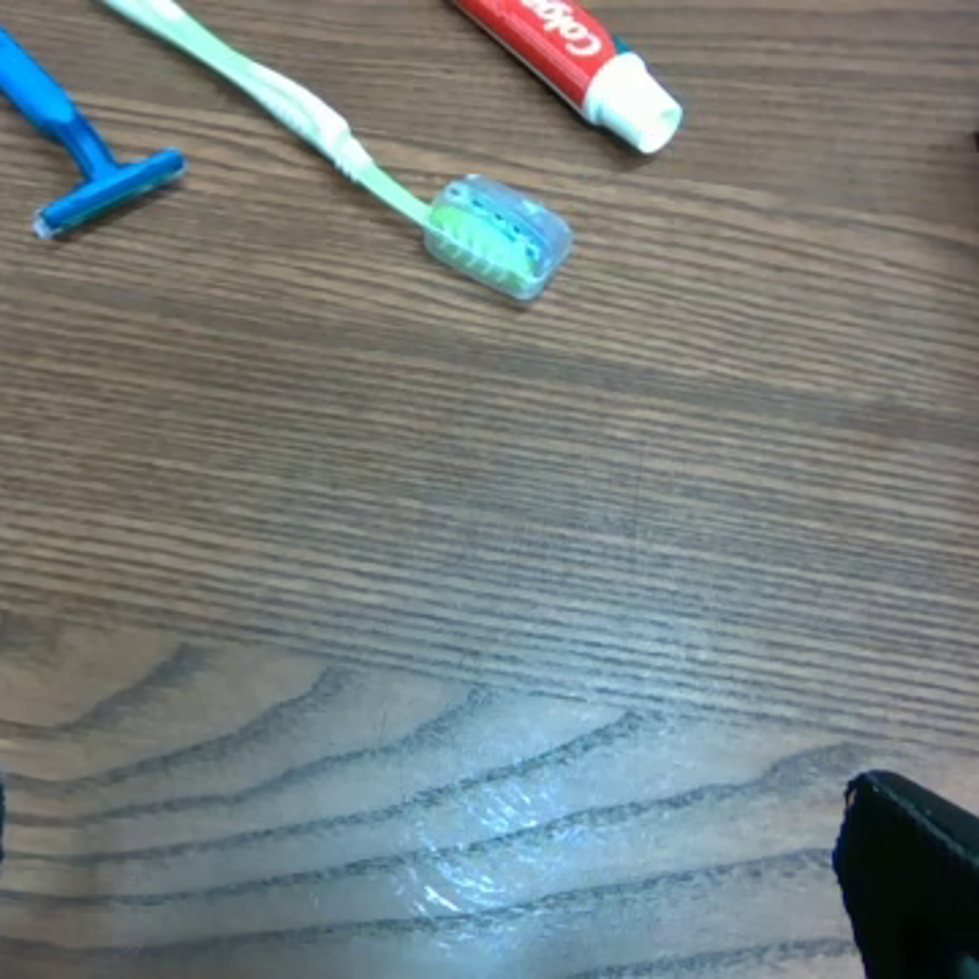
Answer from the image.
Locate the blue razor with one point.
(47, 110)
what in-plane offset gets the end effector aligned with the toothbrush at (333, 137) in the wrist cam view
Shift 2.3 cm left and 5.3 cm up.
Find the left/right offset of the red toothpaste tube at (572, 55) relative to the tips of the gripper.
Should be 4.6 cm right.
